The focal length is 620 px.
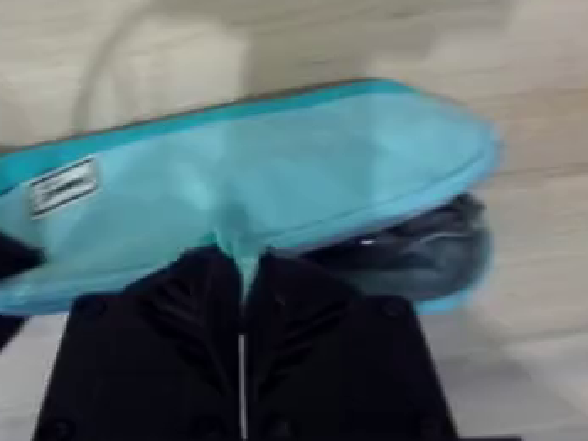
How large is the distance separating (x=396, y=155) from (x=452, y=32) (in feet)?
0.327

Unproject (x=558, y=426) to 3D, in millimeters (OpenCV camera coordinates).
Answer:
(150, 118, 367)

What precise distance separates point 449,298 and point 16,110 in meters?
0.221

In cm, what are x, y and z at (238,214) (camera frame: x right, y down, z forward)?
(-2.1, -0.2, 23.1)

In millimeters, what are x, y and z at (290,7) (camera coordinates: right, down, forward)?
(-2, -103, 299)

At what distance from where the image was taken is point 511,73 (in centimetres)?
31.7

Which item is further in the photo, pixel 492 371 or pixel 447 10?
pixel 492 371

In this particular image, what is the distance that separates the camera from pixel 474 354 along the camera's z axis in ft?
1.151

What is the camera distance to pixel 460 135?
0.251 metres

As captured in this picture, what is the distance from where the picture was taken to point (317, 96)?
289 mm

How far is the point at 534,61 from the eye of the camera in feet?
1.041

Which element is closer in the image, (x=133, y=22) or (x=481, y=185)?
(x=133, y=22)

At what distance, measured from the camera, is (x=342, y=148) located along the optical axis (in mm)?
247

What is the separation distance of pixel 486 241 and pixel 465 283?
0.025 metres

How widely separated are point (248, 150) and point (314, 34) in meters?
0.088

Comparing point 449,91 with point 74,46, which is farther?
point 449,91

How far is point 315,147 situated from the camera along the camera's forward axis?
0.248 metres

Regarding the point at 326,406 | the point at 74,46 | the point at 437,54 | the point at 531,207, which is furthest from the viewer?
the point at 531,207

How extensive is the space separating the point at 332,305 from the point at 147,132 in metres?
0.156

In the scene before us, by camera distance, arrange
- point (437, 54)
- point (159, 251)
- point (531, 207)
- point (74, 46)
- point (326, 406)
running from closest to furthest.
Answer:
point (326, 406) < point (159, 251) < point (74, 46) < point (437, 54) < point (531, 207)

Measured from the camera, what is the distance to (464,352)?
35.0 centimetres

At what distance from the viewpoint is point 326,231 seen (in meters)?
0.232

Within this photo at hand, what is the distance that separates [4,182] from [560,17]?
0.279m
